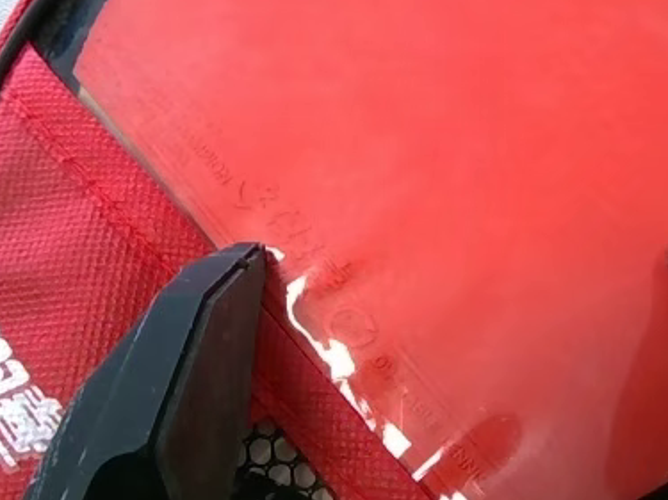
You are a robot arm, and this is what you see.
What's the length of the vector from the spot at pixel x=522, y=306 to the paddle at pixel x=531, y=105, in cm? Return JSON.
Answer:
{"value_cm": 3.8}
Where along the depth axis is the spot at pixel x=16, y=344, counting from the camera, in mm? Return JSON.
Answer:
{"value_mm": 120}
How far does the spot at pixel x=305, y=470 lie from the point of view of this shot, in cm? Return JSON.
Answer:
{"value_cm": 11.3}
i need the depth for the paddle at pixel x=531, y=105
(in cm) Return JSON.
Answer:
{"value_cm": 12.8}
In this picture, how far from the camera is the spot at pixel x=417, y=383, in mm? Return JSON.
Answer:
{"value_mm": 116}
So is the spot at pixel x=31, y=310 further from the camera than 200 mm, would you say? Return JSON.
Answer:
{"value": false}
